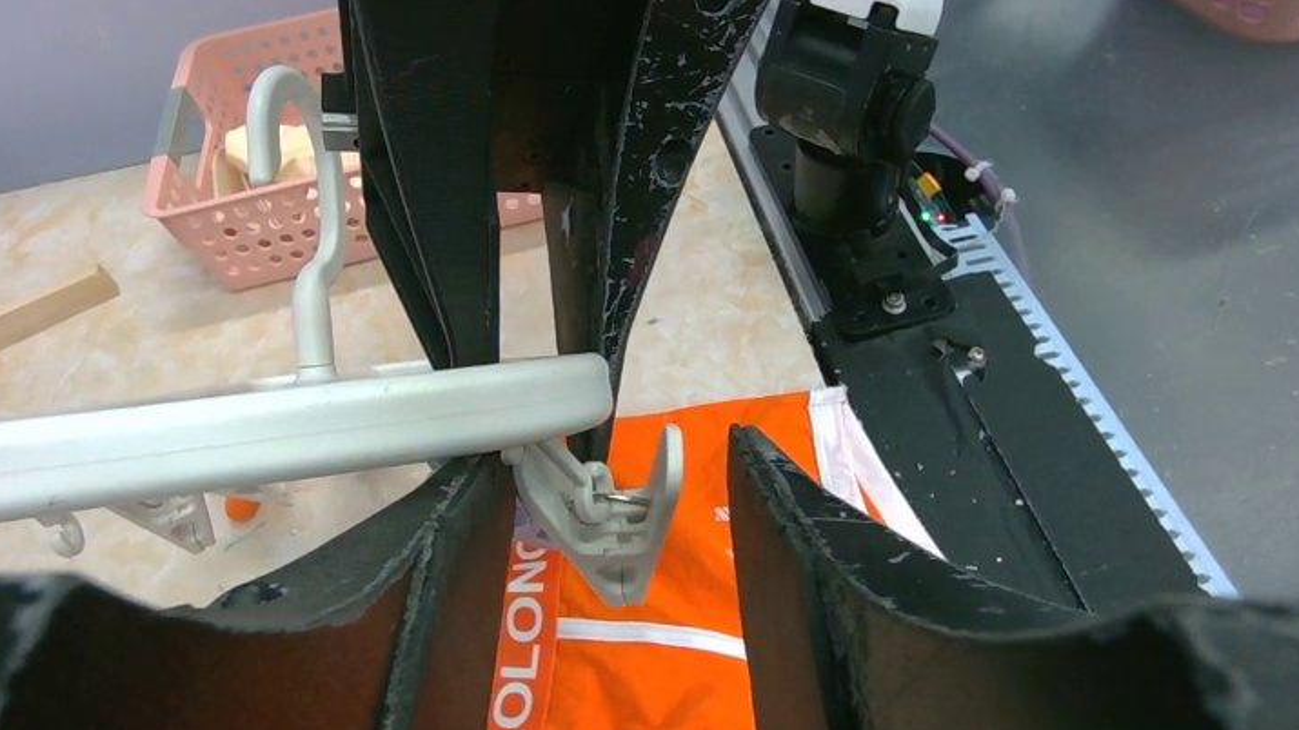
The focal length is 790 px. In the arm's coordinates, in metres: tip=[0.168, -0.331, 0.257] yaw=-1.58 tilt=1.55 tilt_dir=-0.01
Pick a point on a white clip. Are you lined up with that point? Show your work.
White clip: pixel (604, 525)
Going straight down, the gripper lands at: (721, 727)
Error right in the picture ≈ -0.004 m
Error up in the picture ≈ -0.012 m, after correcting for the viewing angle (in raw pixels, the point is above the landing spot)
Picture right, in the arm's axes = (cos(yaw), sin(yaw)) = (cos(-1.58), sin(-1.58)) = (-0.009, -1.000)
Picture up, in the arm's axes = (-sin(yaw), cos(yaw)) = (1.000, -0.009)
Move = error right * picture right + error up * picture up = -0.004 * (-0.009, -1.000) + (-0.012) * (1.000, -0.009) = (-0.012, 0.004) m
Goal = tip + move = (0.168, -0.331) + (-0.012, 0.004) = (0.156, -0.327) m
Length of the move = sqrt((-0.012)^2 + 0.004^2) = 0.013 m
Lined up (within 0.02 m)? 0.013 < 0.02, so yes
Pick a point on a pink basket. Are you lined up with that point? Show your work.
Pink basket: pixel (251, 231)
Going straight down, the gripper lands at: (721, 727)
Error right in the picture ≈ -0.275 m
Error up in the picture ≈ 0.295 m
Picture right, in the arm's axes = (cos(yaw), sin(yaw)) = (cos(-1.58), sin(-1.58)) = (-0.009, -1.000)
Picture up, in the arm's axes = (-sin(yaw), cos(yaw)) = (1.000, -0.009)
Move = error right * picture right + error up * picture up = -0.275 * (-0.009, -1.000) + 0.295 * (1.000, -0.009) = (0.297, 0.272) m
Goal = tip + move = (0.168, -0.331) + (0.297, 0.272) = (0.465, -0.059) m
Length of the move = sqrt(0.297^2 + 0.272^2) = 0.403 m
Lined up (within 0.02 m)? 0.403 >= 0.02, so no
